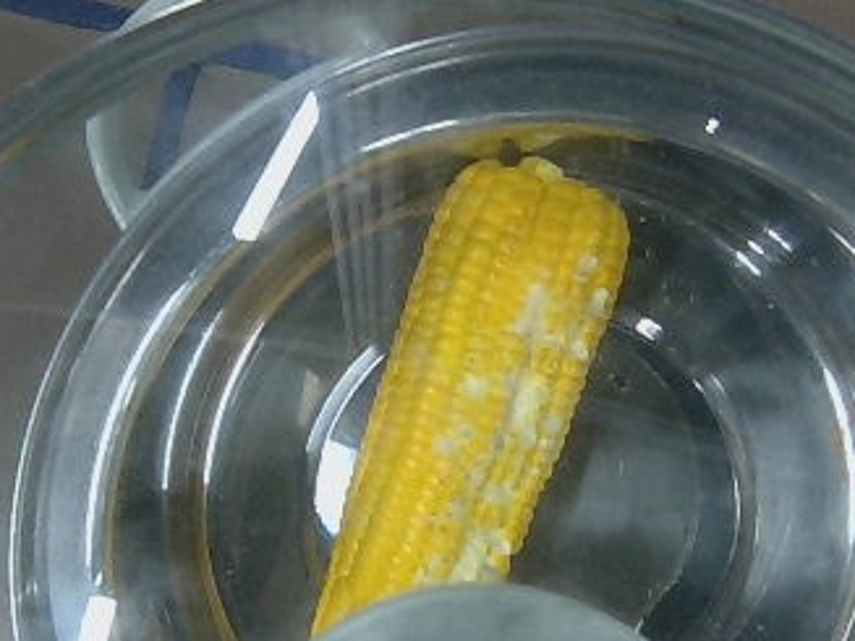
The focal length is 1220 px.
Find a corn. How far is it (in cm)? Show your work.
Location: (479, 401)
Edges: (382, 382), (566, 441)
Size in pixels = √((566 - 382)² + (441 - 382)²) = 193 px
True size ≈ 4.9 cm
Distance = focal length · true size / size in pixels = 1220 · 4.9 / 193 = 31.0 cm
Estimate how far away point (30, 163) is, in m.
0.193
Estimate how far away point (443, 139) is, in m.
0.253
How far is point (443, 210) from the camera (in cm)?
28.7
